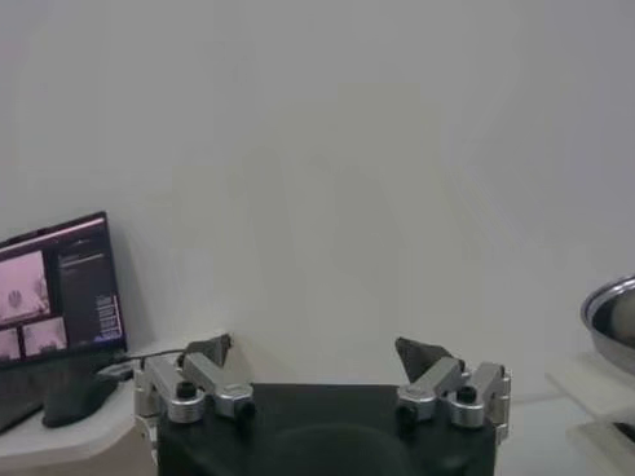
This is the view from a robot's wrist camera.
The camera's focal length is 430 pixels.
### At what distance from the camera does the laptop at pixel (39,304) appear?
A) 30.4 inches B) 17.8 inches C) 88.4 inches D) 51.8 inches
A

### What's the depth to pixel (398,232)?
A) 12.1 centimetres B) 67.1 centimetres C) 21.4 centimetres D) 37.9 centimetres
B

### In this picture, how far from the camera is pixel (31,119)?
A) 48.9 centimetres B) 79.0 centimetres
B

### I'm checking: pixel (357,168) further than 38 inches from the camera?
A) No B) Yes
A

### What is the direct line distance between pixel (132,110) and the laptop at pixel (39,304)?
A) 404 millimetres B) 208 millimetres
A

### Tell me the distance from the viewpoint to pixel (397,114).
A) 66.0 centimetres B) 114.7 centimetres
A

